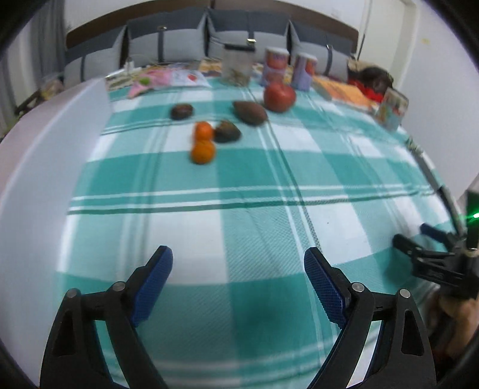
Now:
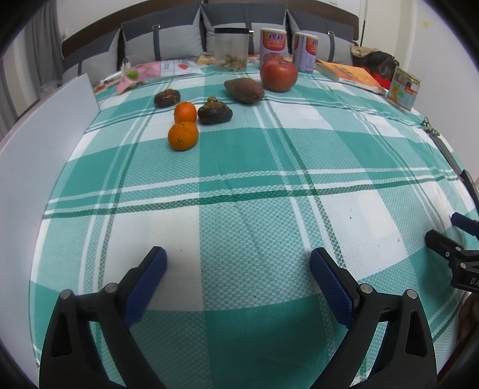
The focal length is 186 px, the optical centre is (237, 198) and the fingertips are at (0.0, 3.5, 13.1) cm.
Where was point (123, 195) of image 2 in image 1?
[154, 198]
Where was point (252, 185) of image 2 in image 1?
[258, 196]
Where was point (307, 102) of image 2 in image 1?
[301, 124]
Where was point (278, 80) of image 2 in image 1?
[279, 104]
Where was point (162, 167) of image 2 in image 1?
[187, 177]
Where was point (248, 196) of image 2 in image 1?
[255, 204]
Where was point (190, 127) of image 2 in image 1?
[209, 145]
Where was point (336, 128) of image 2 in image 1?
[323, 150]
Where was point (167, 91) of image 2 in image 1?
[183, 106]
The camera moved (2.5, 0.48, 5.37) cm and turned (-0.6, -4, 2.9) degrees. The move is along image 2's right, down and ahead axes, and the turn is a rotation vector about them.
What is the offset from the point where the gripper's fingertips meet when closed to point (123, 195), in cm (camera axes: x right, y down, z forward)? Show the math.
In image 1: (154, 198)
Lens distortion: too large to triangulate
Estimated depth ~ 14.5 cm
Right of the camera ~ -10.3 cm
Down from the camera ~ -0.3 cm
From the fingertips = (right, down, depth) - fingertips = (-10.3, -0.3, 14.5) - (0.0, 3.5, 13.1) = (-10.3, -3.8, 1.4) cm
Would closing now pinch that exact spot? no
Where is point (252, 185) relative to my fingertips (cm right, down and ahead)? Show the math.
In image 1: (258, 196)
Lens distortion: small
Without the rotation = (258, 196) rotated by (0.6, 4, -2.9) degrees = (271, 193)
Parallax in x = 271 - 252 = 19 px
Pixels from centre = 271 - 237 = 34 px
Depth = (focal length * move right - pixels from centre * move ahead) / parallax = (186 * 2.5 - 34 * 5.37) / 19 = (465 - 182.58) / 19 = 282.42 / 19 = 14.9 cm
Right of the camera = (x - centre x) * depth / focal length = (252 - 237) * 14.9 / 186 = 1.2 cm
Down from the camera = (y - centre y) * depth / focal length = (185 - 198) * 14.9 / 186 = -1.0 cm
From the fingertips = (right, down, depth) - fingertips = (1.2, -1.0, 14.9) - (0.0, 3.5, 13.1) = (1.2, -4.5, 1.8) cm
Would closing now pinch that exact spot? no
